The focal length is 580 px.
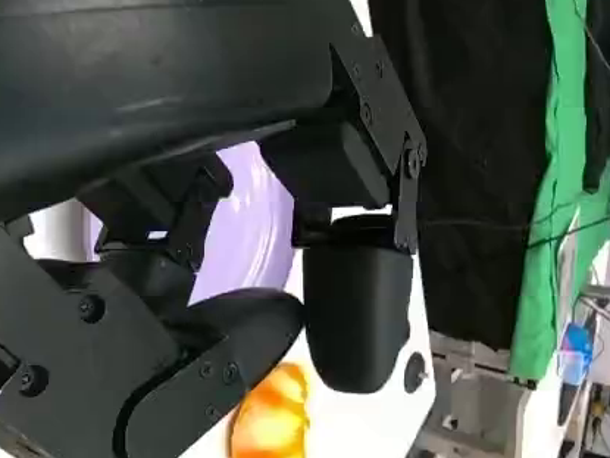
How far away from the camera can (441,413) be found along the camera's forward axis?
259.5cm

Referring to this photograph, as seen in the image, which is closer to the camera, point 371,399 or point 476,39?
point 371,399

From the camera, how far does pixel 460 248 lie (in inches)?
40.44

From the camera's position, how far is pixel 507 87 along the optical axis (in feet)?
2.921

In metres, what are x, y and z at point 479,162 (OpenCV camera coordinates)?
(0.288, -0.109, 0.945)

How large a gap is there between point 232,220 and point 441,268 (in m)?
0.709

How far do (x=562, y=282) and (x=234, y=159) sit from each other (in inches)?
34.27

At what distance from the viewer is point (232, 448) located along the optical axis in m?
0.453

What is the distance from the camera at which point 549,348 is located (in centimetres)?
105.8

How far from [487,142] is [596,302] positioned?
2.670 feet

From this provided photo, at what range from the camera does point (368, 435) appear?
666mm

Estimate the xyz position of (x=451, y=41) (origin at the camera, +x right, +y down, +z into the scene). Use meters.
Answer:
(0.236, -0.300, 0.926)

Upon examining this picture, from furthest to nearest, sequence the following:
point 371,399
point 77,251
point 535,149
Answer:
point 535,149 → point 371,399 → point 77,251

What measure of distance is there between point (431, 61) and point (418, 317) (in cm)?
44.2

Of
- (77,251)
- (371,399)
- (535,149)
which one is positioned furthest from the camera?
(535,149)

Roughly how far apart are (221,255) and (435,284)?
0.731 meters

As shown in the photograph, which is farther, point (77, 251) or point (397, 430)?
point (397, 430)

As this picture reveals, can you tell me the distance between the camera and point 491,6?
88.1 centimetres

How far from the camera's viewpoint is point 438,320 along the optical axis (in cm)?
110.1

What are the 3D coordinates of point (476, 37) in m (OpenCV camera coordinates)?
(0.270, -0.301, 0.904)

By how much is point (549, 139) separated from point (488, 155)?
0.097 meters

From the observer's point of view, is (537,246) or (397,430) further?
(537,246)

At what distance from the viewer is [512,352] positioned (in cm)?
103.9
